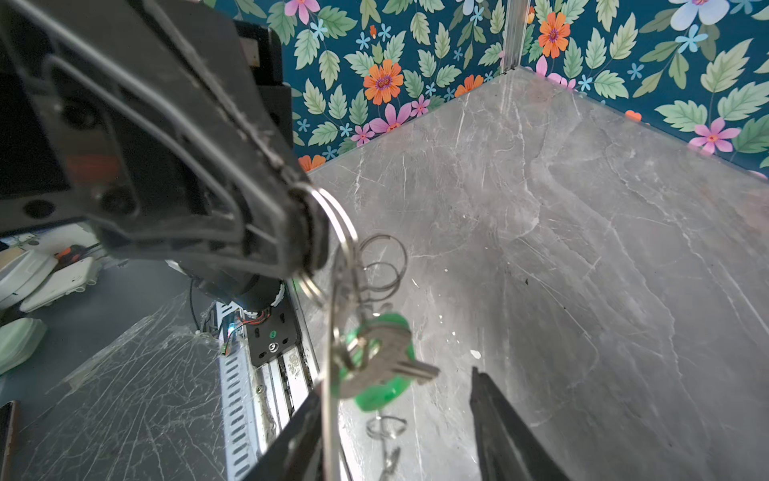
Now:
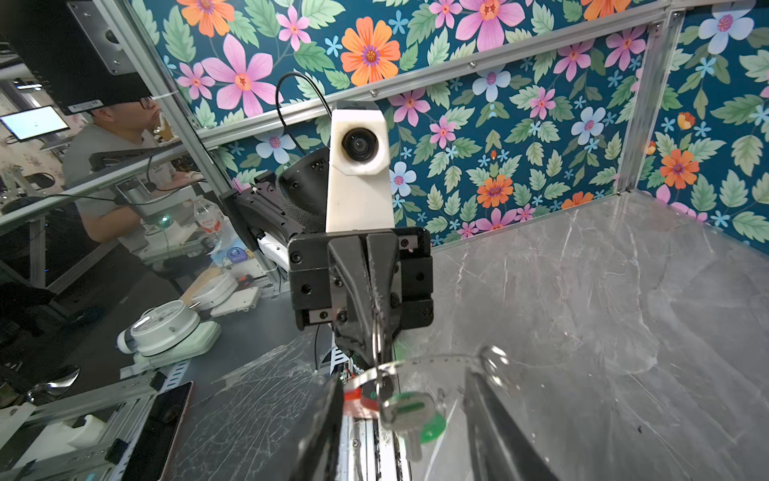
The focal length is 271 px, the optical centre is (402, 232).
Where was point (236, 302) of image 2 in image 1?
[60, 284]
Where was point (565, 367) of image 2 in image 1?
[464, 247]
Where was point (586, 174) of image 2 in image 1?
[474, 53]
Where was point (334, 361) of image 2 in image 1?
[221, 313]
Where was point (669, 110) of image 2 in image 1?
out of view
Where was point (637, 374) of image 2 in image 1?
[524, 236]
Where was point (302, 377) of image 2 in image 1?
[182, 344]
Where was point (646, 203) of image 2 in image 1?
[528, 78]
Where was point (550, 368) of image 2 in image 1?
[452, 251]
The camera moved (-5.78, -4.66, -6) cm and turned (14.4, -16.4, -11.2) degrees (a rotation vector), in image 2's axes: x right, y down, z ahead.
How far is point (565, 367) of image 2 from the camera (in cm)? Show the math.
Match in image 1: (464, 247)
Lens distortion: small, but non-square pixels can throw off triangulation
Estimated depth ~ 43.1 cm
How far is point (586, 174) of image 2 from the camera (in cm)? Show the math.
Match in image 1: (474, 53)
Lens distortion: small, but non-square pixels can throw off triangulation
Estimated depth ~ 76.9 cm
